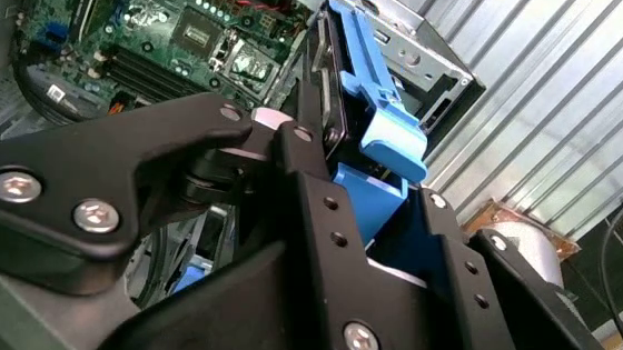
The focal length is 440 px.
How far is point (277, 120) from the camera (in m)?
0.13
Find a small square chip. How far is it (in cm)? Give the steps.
Location: (196, 33)
Edges: (178, 24), (215, 43)
Size in the image = √((215 - 178)² + (43 - 24)²) = 42 px
True size ≈ 4.0 cm
Depth = focal length · true size / size in the image = 440 · 4.0 / 42 = 41.9 cm
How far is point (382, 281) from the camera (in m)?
0.09
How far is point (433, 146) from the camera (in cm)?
32.4
